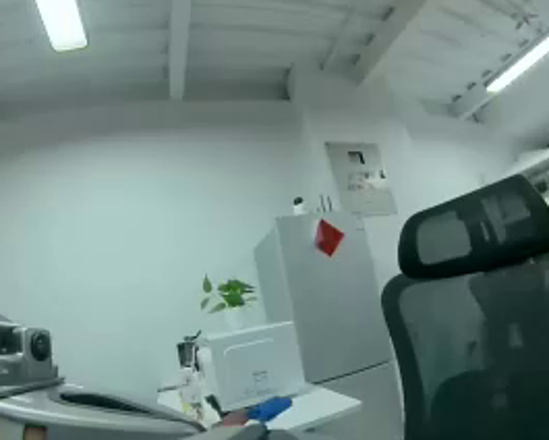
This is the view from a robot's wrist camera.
Input: Say the depth of the chair at <527, 347>.
A: 25 cm
B: 47 cm
Output: B: 47 cm
Input: Please tell me the depth of pixel <257, 104> as seen from the camera.
A: 237 cm
B: 149 cm
C: 94 cm
D: 59 cm
Output: A: 237 cm
Input: Can you see whether pixel <94, 438> or pixel <38, 86> is farther from the camera?
A: pixel <94, 438>
B: pixel <38, 86>
Output: B: pixel <38, 86>
Input: For this image, is the camera closer to pixel <344, 347> or not, when compared with pixel <373, 1>?
A: No
B: Yes
Output: B: Yes
Input: Out of pixel <330, 59> and pixel <15, 258>, which one is the farther away?
A: pixel <15, 258>
B: pixel <330, 59>
Output: B: pixel <330, 59>
Input: Estimate, in the real 3D scene, the distance from the chair at <527, 347> to pixel <38, 86>.
A: 583 cm
B: 281 cm
Output: B: 281 cm
Input: How far is pixel <373, 1> from pixel <257, 104>?
A: 109 cm
B: 702 cm
C: 377 cm
D: 203 cm
Output: A: 109 cm
